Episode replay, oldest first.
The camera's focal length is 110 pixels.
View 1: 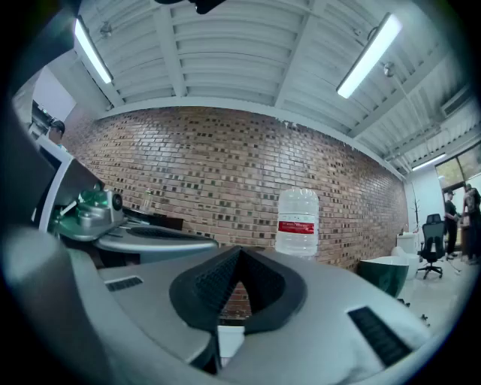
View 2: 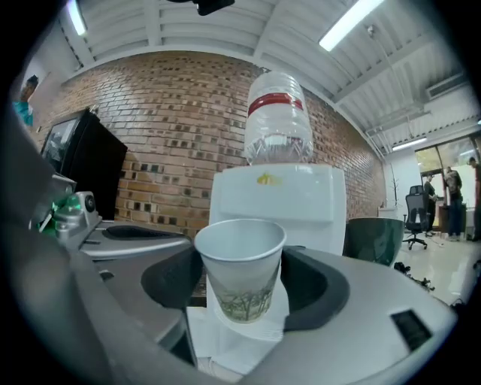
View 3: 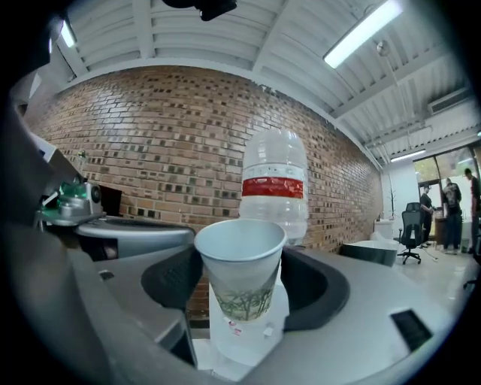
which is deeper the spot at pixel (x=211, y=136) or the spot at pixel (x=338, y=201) The spot at pixel (x=338, y=201).
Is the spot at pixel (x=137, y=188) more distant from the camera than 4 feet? No.
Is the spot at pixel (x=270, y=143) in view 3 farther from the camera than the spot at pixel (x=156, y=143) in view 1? No.
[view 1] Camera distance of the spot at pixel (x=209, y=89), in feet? Roughly 4.5 feet.
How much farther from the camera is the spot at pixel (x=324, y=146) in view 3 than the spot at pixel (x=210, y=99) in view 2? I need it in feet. 1.5 feet.
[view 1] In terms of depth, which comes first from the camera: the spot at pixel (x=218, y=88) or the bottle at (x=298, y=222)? The bottle at (x=298, y=222).
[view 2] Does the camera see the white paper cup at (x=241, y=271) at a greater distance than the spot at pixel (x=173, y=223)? No.
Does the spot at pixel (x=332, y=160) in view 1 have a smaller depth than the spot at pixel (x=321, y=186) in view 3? No.
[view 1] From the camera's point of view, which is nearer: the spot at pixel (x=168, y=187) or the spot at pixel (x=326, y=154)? The spot at pixel (x=168, y=187).
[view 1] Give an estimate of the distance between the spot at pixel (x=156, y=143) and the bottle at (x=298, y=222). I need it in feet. Roughly 5.0 feet.
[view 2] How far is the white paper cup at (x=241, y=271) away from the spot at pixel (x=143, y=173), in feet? Roughly 2.6 feet.
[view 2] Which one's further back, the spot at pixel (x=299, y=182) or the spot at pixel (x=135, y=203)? The spot at pixel (x=135, y=203).
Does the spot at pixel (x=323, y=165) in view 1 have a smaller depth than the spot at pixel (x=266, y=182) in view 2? No.
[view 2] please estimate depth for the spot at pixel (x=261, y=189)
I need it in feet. Roughly 0.7 feet.
